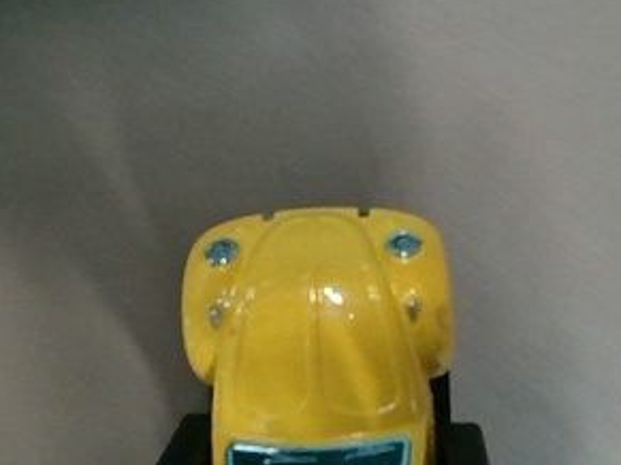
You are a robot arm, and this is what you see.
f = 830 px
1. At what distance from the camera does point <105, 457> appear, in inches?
7.7
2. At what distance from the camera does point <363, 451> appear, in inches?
5.2
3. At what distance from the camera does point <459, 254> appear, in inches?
7.2
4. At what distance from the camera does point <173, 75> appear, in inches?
6.8
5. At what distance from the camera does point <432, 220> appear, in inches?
7.1
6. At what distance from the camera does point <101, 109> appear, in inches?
6.9
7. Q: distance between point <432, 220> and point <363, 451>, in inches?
2.5
